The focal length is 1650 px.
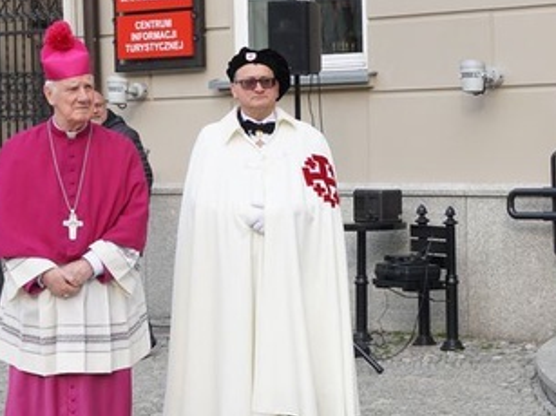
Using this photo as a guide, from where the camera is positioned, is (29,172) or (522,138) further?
(522,138)

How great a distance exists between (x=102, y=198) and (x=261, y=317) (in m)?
0.93

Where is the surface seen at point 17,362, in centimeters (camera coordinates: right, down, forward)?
(-109, 65, 701)

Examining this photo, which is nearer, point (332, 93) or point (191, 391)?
point (191, 391)

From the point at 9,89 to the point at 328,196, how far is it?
7752 mm

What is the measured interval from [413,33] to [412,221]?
137cm

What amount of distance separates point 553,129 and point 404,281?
147cm

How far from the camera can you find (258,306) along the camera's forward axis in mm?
7513

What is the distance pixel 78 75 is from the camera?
7065 millimetres

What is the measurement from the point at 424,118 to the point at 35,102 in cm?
424

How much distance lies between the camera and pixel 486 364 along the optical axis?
10.8 metres

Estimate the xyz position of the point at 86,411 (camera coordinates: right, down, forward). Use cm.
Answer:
(-80, 85, 698)

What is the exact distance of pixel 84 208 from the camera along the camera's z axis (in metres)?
7.09

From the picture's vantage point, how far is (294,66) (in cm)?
1130

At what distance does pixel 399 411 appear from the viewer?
30.7 feet

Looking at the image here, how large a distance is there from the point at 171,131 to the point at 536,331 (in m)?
3.67

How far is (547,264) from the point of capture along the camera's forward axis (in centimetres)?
1126

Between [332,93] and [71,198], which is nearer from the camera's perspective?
[71,198]

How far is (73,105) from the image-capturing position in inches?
278

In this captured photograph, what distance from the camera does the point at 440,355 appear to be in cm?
1118

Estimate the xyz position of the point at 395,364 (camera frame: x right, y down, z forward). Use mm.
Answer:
(784, 1046, 10984)
